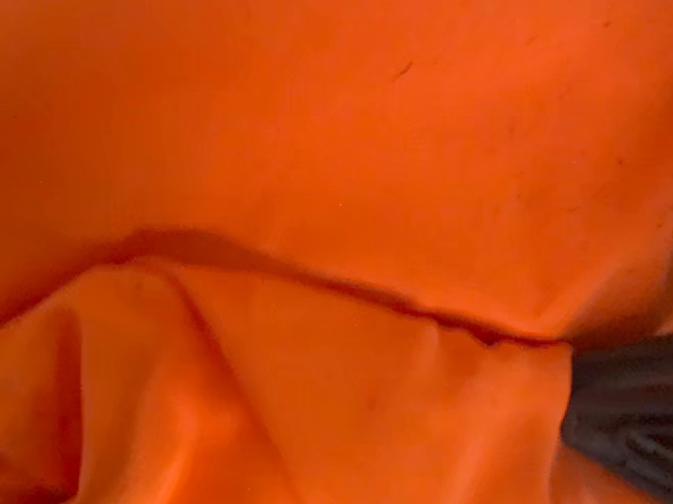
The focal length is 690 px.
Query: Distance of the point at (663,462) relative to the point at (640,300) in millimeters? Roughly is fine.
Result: 39 millimeters
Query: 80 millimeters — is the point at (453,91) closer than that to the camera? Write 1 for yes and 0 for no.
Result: 0
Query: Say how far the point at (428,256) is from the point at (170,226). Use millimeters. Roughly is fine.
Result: 63 millimeters
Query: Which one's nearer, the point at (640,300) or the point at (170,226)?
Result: the point at (170,226)
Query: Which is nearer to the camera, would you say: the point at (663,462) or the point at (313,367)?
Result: the point at (313,367)
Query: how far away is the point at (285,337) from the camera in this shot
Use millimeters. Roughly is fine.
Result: 149 millimeters
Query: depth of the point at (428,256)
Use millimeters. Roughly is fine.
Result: 175 millimeters
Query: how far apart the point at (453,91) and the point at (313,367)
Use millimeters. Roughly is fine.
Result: 71 millimeters
